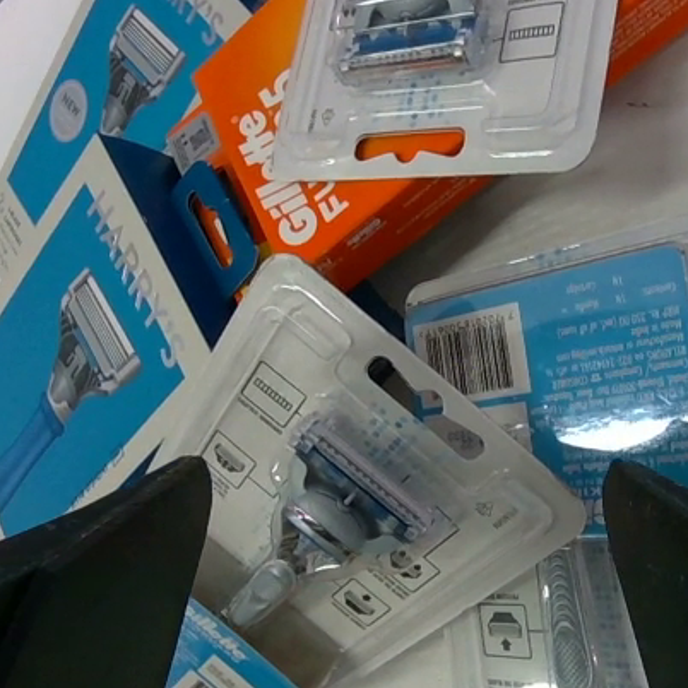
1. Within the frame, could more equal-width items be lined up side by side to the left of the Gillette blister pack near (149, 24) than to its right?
No
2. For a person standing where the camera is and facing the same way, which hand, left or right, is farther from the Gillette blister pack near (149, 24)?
Right
